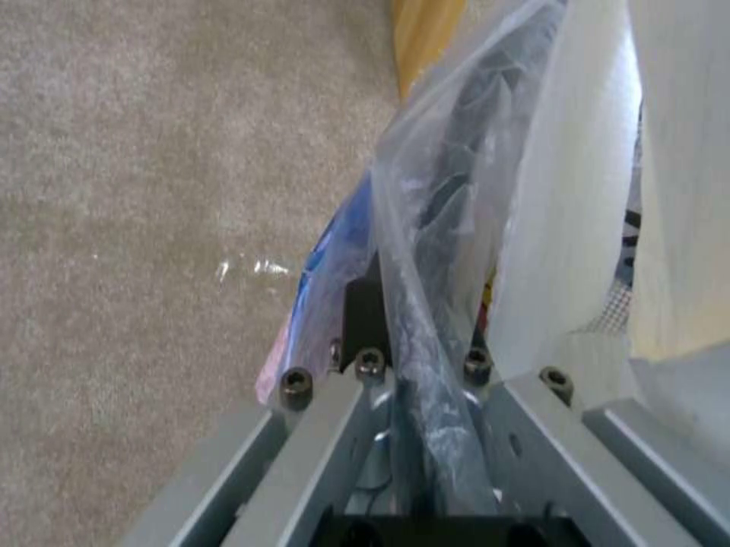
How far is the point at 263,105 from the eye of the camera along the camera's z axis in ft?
1.92

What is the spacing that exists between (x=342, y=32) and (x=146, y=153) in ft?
1.33

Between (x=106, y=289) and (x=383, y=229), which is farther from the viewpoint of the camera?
(x=106, y=289)

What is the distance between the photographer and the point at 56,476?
1.148 feet

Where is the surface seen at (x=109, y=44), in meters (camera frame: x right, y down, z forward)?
(-0.367, -0.248, 0.529)

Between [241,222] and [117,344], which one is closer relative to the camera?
[117,344]

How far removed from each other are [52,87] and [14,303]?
0.23 m

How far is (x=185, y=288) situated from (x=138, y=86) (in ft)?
0.81

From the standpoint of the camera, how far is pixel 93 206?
0.44 meters

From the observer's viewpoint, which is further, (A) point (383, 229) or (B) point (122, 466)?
(B) point (122, 466)

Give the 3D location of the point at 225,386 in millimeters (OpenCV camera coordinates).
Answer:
(-160, 97, 427)

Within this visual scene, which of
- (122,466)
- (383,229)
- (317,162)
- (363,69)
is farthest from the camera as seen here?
(363,69)

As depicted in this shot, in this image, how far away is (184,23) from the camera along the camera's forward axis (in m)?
0.59

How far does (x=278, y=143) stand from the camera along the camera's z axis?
0.57 meters

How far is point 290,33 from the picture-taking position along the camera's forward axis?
663mm

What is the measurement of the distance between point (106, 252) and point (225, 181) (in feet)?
0.52

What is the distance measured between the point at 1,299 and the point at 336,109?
1.564ft

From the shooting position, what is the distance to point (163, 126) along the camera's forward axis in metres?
0.51

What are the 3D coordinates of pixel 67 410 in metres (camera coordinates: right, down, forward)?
(-0.299, 0.103, 0.369)

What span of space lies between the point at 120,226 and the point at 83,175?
69 mm

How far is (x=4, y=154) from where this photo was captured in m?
0.43

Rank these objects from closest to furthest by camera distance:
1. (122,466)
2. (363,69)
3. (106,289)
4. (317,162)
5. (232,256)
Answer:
(122,466) → (106,289) → (232,256) → (317,162) → (363,69)

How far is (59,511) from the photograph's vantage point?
34.2 centimetres
